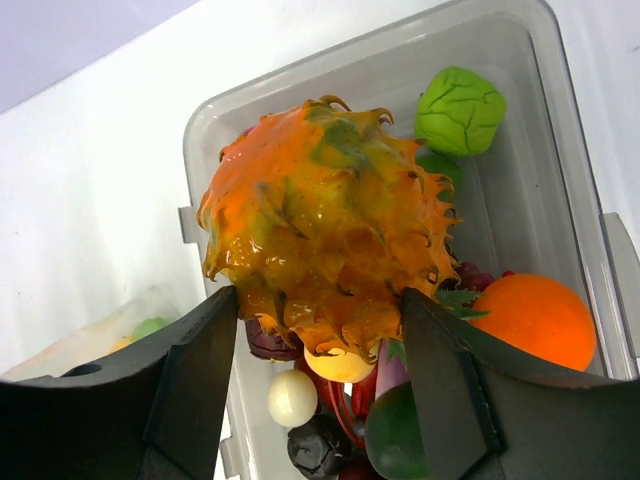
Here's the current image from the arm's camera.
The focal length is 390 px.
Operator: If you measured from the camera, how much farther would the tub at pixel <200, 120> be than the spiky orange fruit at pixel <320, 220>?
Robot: 22.1 centimeters
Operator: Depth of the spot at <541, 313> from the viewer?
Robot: 23.8 centimeters
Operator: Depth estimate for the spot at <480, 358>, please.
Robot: 7.9 centimeters
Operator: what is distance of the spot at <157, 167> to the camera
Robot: 48.5 centimeters
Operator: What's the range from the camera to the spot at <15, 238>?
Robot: 59.1 centimeters
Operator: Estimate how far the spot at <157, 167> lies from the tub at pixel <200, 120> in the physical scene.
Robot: 16.3 centimeters
